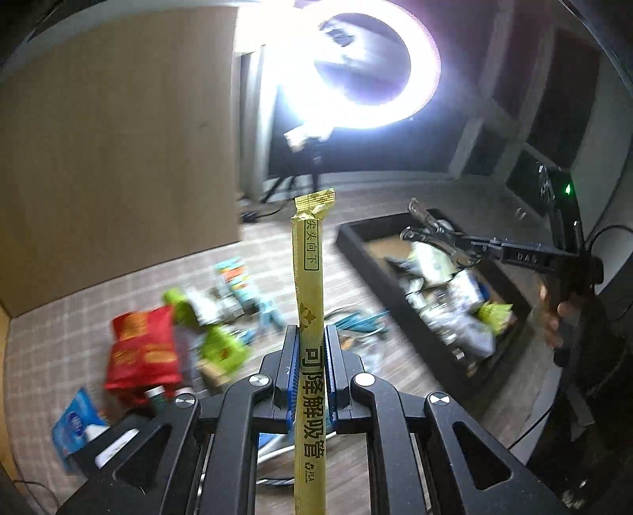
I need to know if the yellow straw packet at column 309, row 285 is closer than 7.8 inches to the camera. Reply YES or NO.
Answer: YES
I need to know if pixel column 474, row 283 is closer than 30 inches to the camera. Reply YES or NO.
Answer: YES
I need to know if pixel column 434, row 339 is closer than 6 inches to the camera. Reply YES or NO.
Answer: NO
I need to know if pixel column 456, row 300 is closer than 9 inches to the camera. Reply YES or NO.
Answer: NO
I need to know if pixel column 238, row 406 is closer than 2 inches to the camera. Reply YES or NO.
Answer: NO
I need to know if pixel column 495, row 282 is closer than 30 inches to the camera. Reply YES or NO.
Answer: YES
